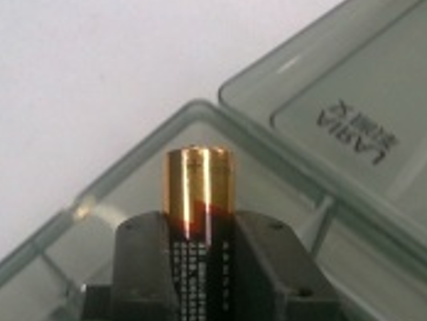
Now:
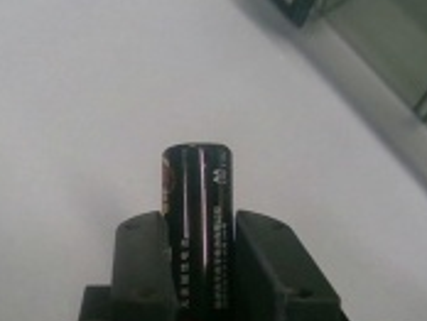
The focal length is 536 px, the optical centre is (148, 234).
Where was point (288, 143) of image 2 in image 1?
out of view
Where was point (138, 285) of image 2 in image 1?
on the gripper
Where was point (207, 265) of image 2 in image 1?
moved
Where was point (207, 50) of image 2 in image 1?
out of view
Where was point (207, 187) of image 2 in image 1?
moved
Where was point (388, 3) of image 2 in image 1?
out of view
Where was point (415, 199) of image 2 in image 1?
out of view
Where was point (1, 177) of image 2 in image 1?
out of view
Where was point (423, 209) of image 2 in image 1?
out of view
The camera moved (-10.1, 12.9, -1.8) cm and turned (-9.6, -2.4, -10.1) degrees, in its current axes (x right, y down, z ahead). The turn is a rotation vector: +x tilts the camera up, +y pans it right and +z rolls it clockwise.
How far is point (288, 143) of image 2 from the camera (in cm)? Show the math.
Match in image 1: out of view, so can't triangulate
Depth ≈ 16.5 cm
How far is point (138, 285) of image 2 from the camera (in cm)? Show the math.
Match in image 1: it moves with the camera, so can't triangulate
Depth ≈ 8.0 cm
